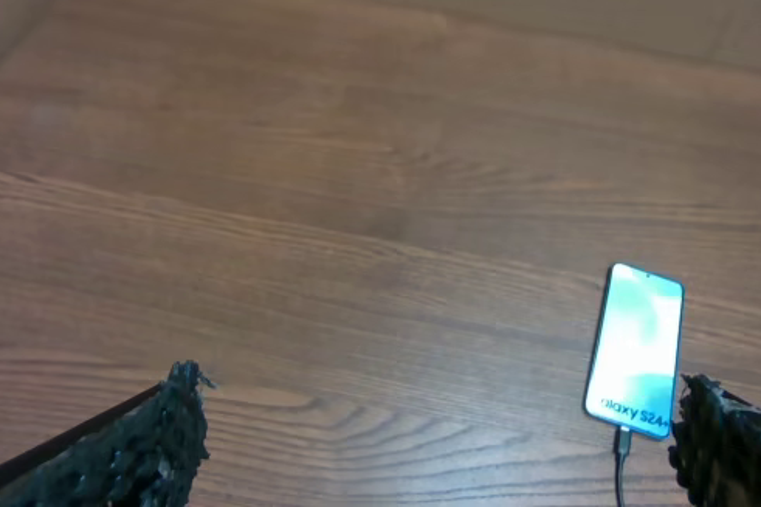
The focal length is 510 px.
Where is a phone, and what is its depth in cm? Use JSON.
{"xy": [637, 344], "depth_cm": 47.1}
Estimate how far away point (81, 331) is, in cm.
43.4
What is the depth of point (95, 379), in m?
0.415
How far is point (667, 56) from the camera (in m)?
0.709
